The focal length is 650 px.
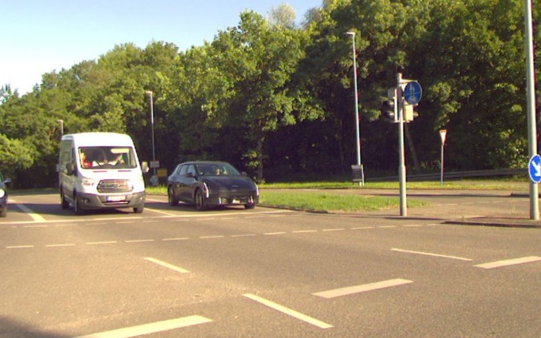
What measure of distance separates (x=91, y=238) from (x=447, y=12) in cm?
3212

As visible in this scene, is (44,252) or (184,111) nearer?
(44,252)

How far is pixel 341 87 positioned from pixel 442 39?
27.3ft

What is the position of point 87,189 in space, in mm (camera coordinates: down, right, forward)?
(557, -5113, 17876)

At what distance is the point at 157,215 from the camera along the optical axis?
17221 mm

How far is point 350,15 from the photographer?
43.0 metres

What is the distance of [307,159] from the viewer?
5107 centimetres

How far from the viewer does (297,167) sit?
58.6 m

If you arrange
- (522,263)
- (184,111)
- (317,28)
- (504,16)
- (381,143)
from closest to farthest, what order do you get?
(522,263) < (504,16) < (381,143) < (317,28) < (184,111)

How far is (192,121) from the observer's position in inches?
2041

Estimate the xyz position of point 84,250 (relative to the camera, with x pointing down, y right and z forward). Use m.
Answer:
(1.21, -2.91, 10.05)

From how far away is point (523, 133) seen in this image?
3686 cm

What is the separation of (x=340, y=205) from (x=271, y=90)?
75.7 ft

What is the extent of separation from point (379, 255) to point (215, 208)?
1059cm

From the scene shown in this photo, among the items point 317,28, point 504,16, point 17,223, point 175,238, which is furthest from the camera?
point 317,28

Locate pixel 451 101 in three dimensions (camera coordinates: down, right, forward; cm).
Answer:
(-379, 1032, 3777)

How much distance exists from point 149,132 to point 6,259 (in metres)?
67.2

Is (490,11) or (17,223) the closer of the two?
(17,223)

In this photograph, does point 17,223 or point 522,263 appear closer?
point 522,263

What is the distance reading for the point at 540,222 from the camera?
1376 cm

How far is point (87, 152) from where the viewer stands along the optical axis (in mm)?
19943

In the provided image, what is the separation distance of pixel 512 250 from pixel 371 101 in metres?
30.5

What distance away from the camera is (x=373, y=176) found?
43642 mm
